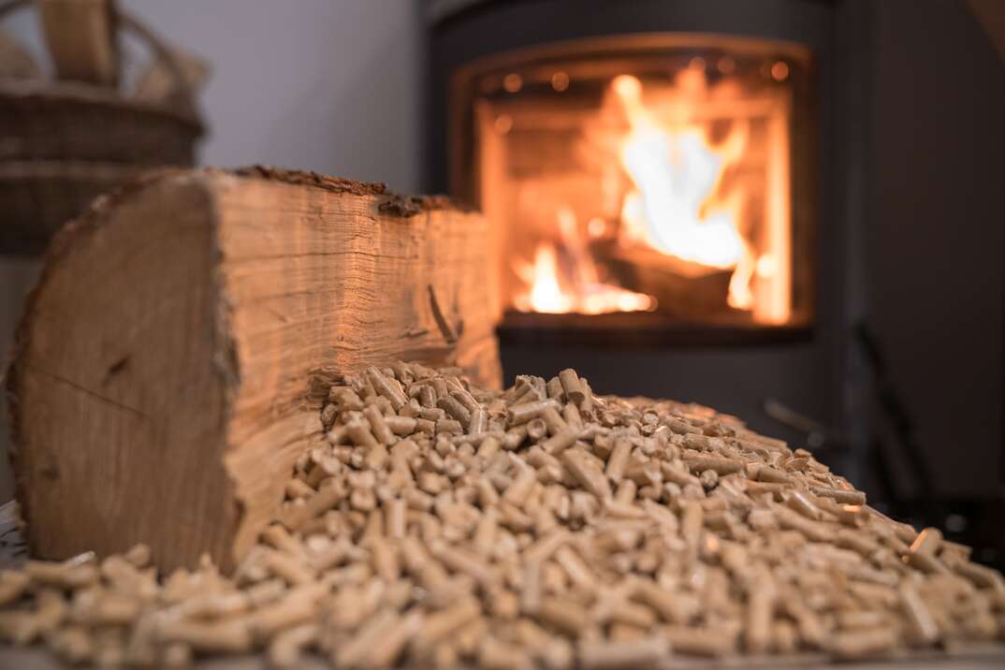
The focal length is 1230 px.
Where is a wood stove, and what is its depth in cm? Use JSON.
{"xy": [642, 181], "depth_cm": 146.4}
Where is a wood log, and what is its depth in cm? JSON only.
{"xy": [670, 282], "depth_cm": 142.8}
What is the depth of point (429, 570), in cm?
79.4
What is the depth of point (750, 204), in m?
1.443
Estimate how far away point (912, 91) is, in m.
1.515
